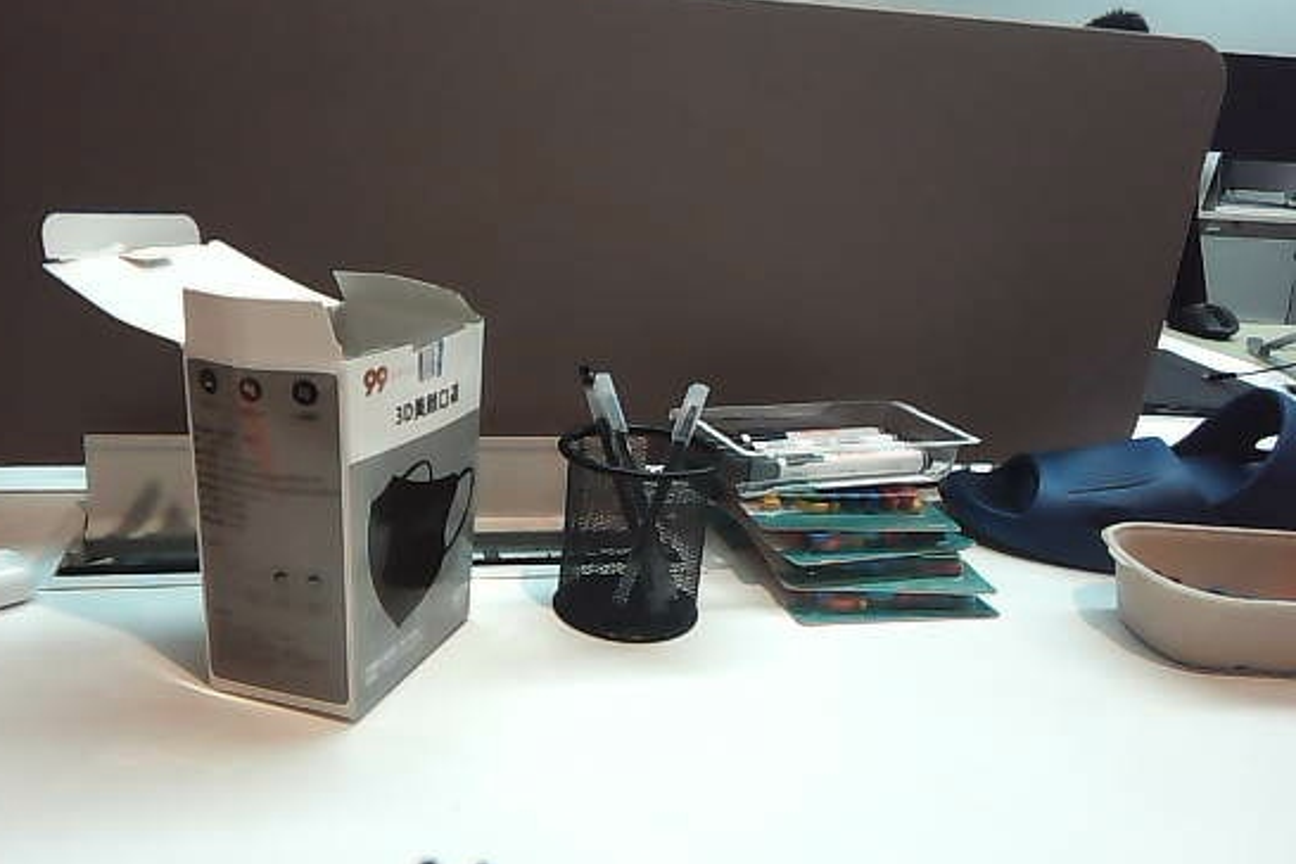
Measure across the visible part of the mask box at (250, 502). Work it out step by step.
Real size ≈ 22.3 cm
Endpoints: (240, 693), (264, 266)
Size in pixels = √((264 - 240)² + (693 - 266)²) = 428 px
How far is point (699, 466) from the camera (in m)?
0.59
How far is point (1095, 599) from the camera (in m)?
0.67
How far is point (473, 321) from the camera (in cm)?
53.5
